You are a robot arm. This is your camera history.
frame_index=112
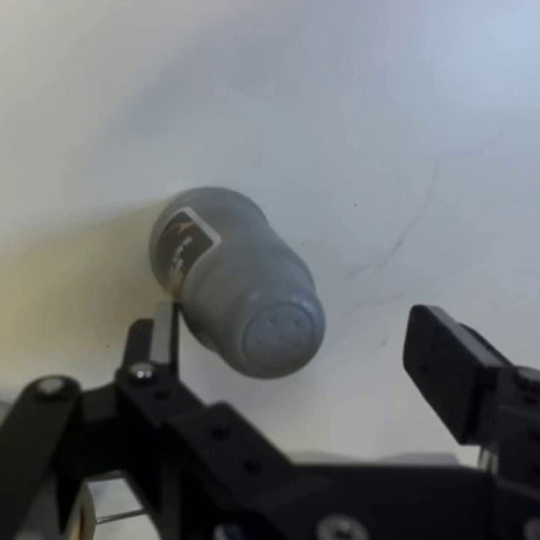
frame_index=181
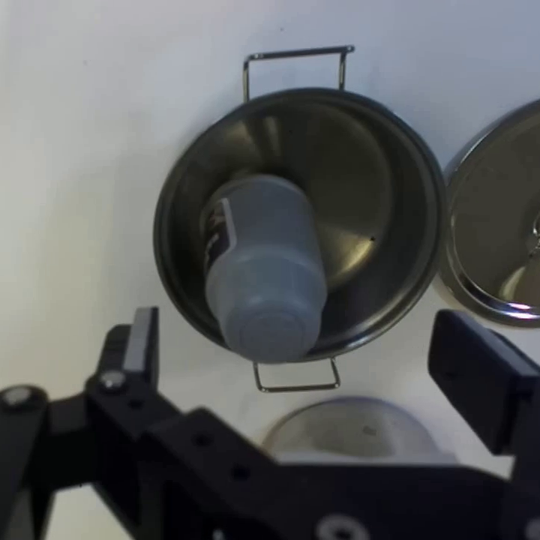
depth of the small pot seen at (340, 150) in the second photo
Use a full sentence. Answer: The small pot seen at (340, 150) in the second photo appears at a camera distance of 7.8 in.
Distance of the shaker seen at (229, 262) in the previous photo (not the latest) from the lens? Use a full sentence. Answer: The shaker seen at (229, 262) in the previous photo (not the latest) appears at a camera distance of 5.5 in.
